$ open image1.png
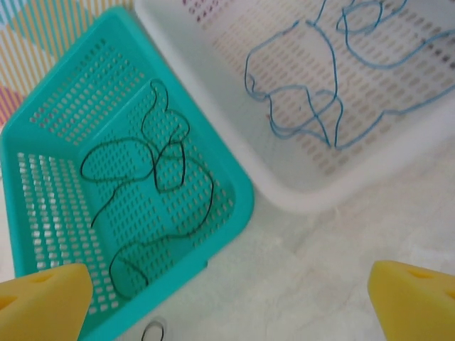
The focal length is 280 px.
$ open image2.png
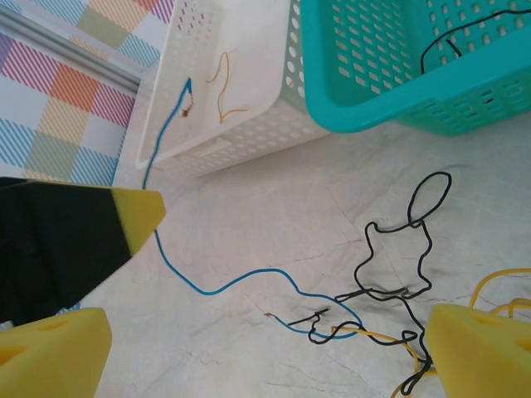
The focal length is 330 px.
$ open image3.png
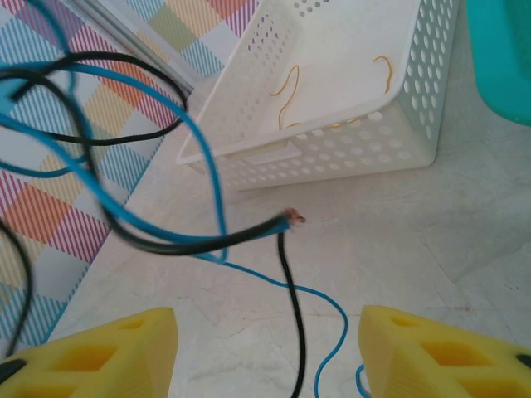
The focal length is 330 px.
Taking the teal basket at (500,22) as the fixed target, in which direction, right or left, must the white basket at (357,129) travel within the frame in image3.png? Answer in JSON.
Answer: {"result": "right"}
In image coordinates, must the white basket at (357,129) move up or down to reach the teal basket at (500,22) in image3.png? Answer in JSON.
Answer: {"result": "up"}
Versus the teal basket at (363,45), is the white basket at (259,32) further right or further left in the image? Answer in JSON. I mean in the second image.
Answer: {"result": "left"}
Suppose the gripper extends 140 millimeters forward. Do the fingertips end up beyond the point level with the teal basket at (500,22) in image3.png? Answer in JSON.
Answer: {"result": true}
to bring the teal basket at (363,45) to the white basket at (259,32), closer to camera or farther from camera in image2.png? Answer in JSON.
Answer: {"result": "farther"}
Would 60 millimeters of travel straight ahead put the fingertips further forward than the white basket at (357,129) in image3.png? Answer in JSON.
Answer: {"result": false}
